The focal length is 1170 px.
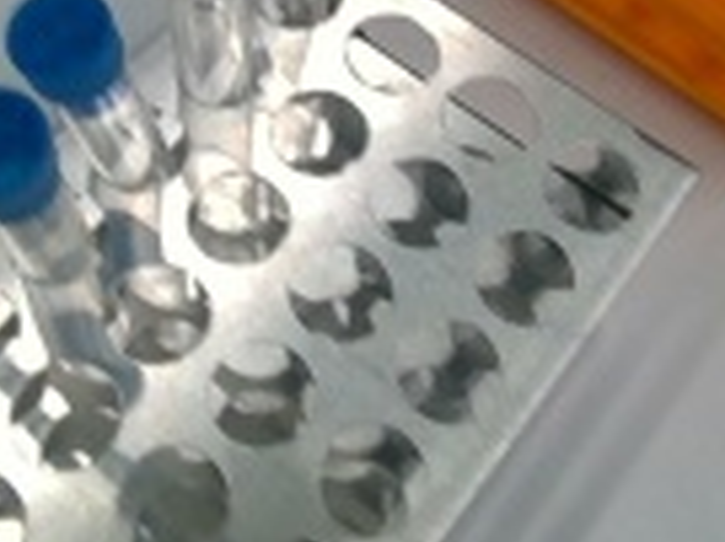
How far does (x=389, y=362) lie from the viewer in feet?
0.68

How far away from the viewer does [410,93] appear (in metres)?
0.23

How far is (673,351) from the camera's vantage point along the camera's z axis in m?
0.29

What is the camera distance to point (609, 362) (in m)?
0.29

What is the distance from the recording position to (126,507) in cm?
19.3

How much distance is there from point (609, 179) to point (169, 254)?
3.32 inches

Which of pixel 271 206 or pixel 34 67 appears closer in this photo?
pixel 34 67

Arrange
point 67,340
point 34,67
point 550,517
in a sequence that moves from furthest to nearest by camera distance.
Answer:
point 550,517 > point 67,340 > point 34,67

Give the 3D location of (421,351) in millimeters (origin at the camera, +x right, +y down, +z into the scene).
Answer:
(10, 14, 208)

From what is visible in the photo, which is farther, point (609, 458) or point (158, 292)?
point (609, 458)

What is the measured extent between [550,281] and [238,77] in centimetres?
7.1

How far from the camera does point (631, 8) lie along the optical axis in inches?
11.70

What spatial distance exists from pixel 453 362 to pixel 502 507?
0.08 metres

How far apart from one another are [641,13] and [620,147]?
8.5 cm

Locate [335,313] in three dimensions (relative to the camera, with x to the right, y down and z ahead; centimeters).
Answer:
(-0.5, 0.7, 20.9)

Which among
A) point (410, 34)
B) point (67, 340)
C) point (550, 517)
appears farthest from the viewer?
point (550, 517)

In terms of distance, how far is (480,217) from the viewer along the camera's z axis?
0.713ft

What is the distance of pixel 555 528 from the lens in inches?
10.75

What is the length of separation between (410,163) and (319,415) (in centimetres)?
5.2

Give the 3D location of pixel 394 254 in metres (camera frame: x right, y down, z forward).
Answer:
(0.006, -0.003, 0.213)

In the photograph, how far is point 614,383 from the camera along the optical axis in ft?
0.94

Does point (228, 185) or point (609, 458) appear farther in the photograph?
point (609, 458)

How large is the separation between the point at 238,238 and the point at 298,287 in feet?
0.05
